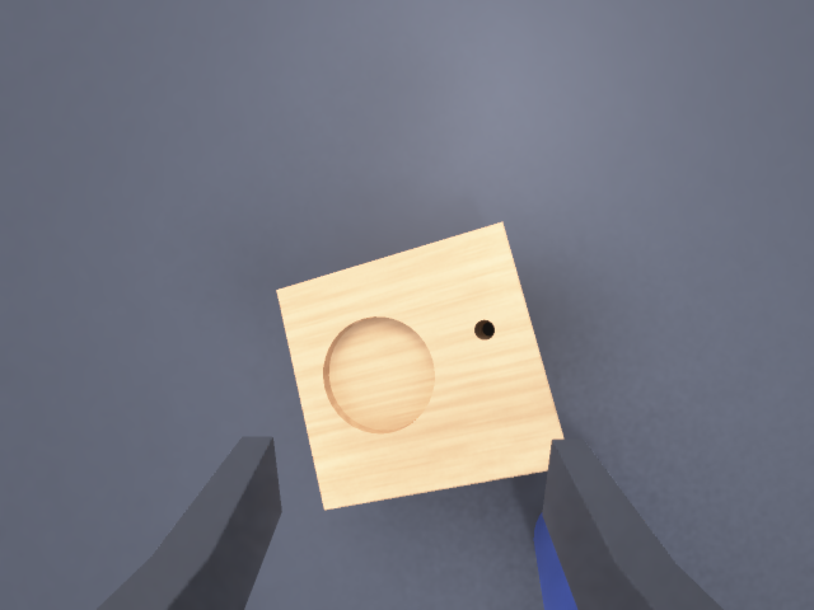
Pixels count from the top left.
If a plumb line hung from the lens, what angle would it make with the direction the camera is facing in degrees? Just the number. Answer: 13
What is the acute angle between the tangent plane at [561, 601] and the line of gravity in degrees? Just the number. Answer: 0
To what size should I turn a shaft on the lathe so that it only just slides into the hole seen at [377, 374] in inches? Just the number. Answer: 1.4
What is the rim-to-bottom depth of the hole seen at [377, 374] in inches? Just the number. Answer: 0.2
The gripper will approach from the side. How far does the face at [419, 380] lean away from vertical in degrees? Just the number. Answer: 90
